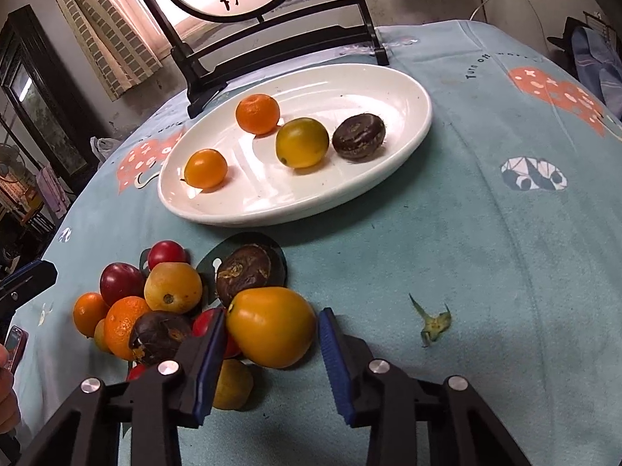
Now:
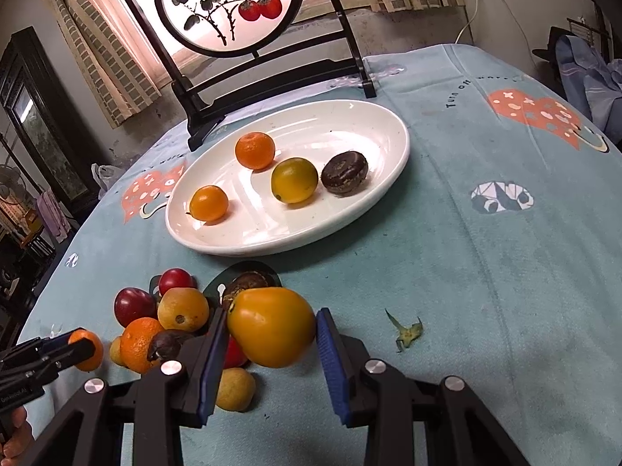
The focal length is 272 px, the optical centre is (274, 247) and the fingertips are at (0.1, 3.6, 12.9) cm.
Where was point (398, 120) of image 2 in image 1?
[417, 85]
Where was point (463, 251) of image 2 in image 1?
[495, 230]
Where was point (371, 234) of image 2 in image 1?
[390, 205]
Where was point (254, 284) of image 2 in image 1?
[253, 259]
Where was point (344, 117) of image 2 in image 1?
[357, 81]
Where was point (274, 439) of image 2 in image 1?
[273, 441]
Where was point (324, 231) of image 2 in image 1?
[335, 199]
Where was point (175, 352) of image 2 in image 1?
[161, 340]
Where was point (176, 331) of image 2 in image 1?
[164, 312]
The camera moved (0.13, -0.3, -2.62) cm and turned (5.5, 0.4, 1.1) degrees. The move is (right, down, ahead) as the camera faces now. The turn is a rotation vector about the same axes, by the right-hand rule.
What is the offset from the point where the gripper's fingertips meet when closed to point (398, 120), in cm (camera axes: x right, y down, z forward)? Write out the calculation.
Match in image 1: (417, 85)
Lens distortion: too large to triangulate
Estimated depth: about 21.6 cm
Right of the camera: about 11.6 cm
Down from the camera: about -12.0 cm
Offset = (right, down, depth) - fingertips = (11.6, -12.0, 21.6) - (0.1, 3.6, 12.9) = (11.5, -15.6, 8.7) cm
Between the fingers? no
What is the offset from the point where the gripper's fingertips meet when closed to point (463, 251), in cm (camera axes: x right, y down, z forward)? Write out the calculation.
Match in image 1: (495, 230)
Lens distortion: too large to triangulate
Estimated depth: about 13.8 cm
Right of the camera: about 11.7 cm
Down from the camera: about 0.2 cm
Offset = (right, down, depth) - fingertips = (11.7, 0.2, 13.8) - (0.1, 3.6, 12.9) = (11.6, -3.4, 0.9) cm
Between the fingers? no
